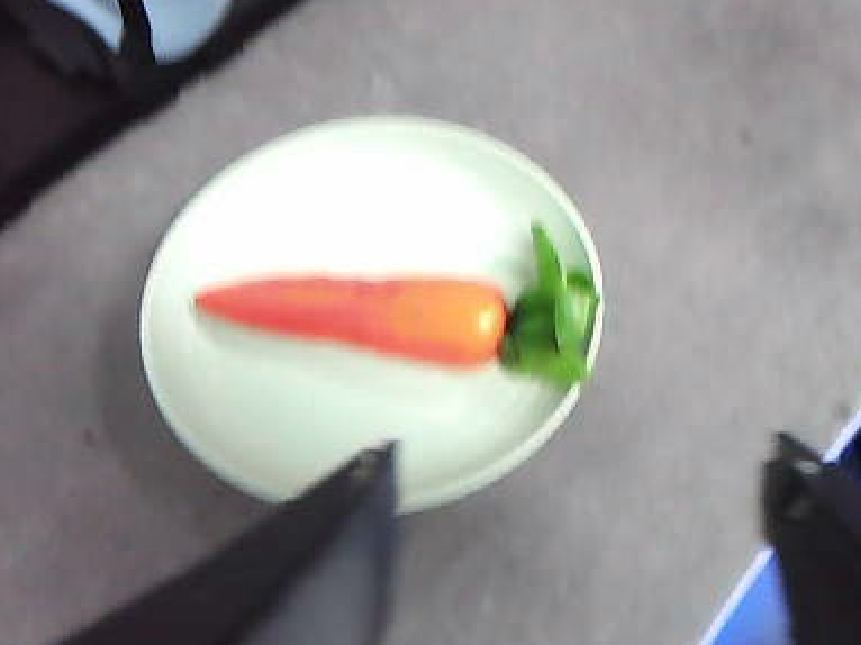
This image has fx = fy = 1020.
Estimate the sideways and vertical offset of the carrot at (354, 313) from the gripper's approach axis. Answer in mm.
It's 102 millimeters left and 108 millimeters down.
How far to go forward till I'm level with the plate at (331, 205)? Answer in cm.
Approx. 36.5 centimeters.
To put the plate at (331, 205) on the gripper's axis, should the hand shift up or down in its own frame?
Move the gripper down.
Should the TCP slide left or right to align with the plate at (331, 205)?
The answer is left.
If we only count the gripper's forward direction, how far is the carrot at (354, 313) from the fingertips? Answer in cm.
The carrot at (354, 313): 30.4 centimeters.
